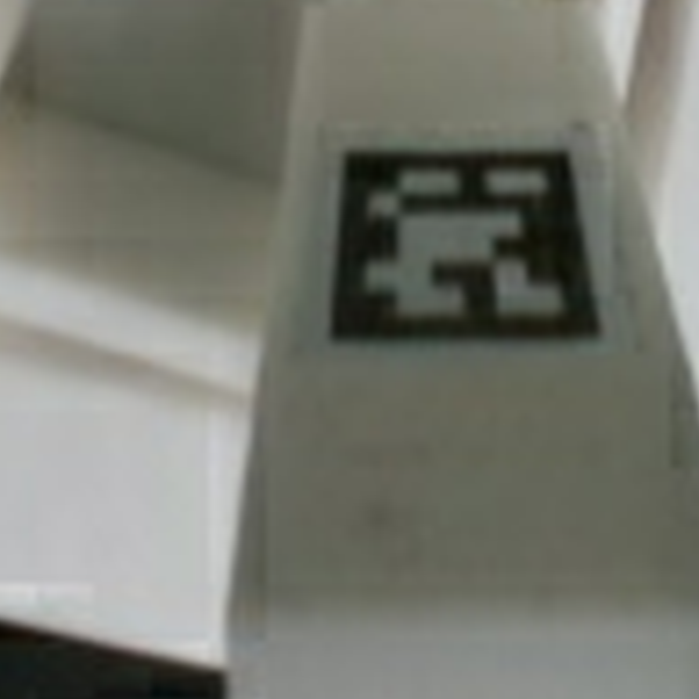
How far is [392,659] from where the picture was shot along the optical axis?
65 mm

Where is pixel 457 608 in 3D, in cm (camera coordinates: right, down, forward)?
(0.6, 0.8, 6.4)

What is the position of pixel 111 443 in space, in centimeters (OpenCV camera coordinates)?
(-2.8, 0.6, 13.5)

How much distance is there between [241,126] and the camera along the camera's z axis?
0.153m

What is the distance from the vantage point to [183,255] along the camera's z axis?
0.143 metres

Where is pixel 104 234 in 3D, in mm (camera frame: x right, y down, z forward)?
(-30, -8, 143)

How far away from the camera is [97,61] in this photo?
5.95 inches

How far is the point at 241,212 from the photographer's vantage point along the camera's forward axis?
15.0 centimetres

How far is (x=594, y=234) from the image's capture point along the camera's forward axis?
0.083 meters

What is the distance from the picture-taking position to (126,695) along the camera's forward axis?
181 mm

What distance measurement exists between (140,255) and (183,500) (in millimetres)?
18

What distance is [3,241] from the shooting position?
0.453 feet

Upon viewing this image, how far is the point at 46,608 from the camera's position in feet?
0.465
